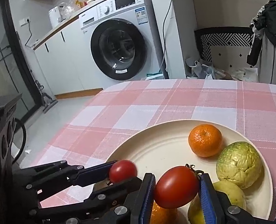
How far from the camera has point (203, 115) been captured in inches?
10.54

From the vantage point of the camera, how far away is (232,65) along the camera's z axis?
1305 mm

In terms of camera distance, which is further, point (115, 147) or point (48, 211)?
point (115, 147)

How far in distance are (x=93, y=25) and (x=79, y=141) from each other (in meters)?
1.08

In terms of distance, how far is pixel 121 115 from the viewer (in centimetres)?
35.0

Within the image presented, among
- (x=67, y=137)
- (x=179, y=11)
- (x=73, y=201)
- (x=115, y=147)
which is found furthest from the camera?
(x=179, y=11)

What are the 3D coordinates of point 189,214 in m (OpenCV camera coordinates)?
(0.039, 0.082, 0.112)

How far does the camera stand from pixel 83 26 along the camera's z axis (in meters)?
1.16

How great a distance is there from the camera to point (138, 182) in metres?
0.15

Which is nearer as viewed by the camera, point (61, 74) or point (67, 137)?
point (67, 137)

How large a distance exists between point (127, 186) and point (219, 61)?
1510 mm

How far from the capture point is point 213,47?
130.6 cm

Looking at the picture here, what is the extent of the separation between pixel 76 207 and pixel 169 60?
107.9cm

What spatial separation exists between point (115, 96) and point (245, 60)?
131.7 centimetres

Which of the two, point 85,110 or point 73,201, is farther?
point 85,110

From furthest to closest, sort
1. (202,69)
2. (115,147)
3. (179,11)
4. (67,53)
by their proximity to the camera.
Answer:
(67,53)
(202,69)
(179,11)
(115,147)

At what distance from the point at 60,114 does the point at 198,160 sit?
1859 mm

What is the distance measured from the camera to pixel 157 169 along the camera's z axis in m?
0.20

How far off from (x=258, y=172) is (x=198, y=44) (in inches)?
54.78

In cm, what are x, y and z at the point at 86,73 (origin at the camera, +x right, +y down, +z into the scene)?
(-53.2, -39.9, 160.2)

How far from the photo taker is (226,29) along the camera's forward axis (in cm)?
115.4

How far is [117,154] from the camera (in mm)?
222

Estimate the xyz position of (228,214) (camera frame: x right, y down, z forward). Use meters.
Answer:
(0.042, 0.049, 0.060)
